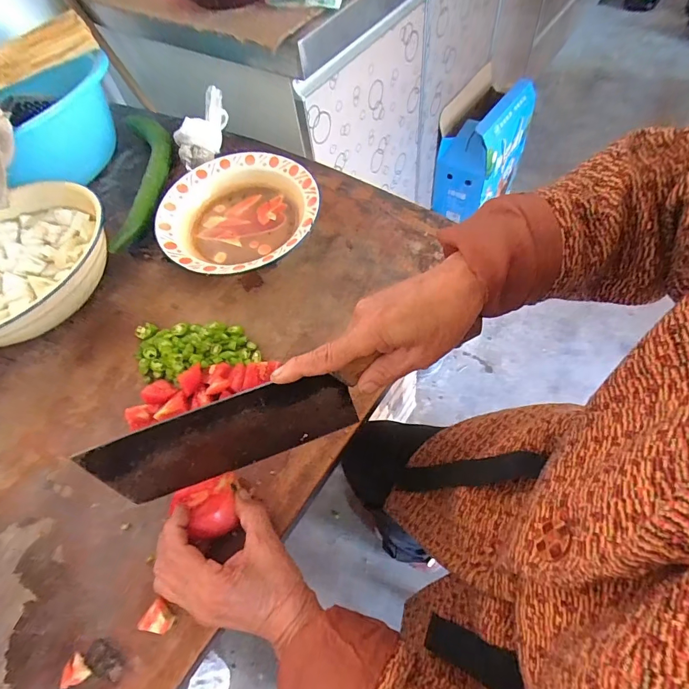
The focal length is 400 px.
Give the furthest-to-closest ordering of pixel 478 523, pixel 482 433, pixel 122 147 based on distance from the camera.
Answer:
pixel 122 147 → pixel 482 433 → pixel 478 523

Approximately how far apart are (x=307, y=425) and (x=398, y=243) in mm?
283

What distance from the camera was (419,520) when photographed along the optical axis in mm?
494

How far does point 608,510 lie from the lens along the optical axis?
213 millimetres

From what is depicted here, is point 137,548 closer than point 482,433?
Yes

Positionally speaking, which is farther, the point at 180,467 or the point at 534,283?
the point at 180,467

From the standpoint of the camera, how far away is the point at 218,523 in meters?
0.338

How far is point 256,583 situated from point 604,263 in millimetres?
348

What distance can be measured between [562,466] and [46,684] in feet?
1.427

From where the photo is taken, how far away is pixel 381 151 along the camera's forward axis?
89.5 cm

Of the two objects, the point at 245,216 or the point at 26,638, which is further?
the point at 245,216

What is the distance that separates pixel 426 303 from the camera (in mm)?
270

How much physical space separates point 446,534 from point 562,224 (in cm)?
34.2

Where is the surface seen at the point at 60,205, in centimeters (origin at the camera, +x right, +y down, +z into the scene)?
(-38.2, -18.7, 54.2)

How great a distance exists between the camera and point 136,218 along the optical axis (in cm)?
54.8

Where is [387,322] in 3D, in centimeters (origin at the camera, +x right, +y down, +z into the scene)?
(2.9, -1.5, 27.0)

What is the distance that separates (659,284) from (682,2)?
2453 millimetres

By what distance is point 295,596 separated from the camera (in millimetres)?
313

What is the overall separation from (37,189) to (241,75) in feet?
1.354

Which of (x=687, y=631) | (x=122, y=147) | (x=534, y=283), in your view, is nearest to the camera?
(x=687, y=631)

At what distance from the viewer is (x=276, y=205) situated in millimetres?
563

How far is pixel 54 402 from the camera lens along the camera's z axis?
451 mm

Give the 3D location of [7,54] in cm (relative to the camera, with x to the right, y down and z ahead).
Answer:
(-48.6, -41.7, 58.2)
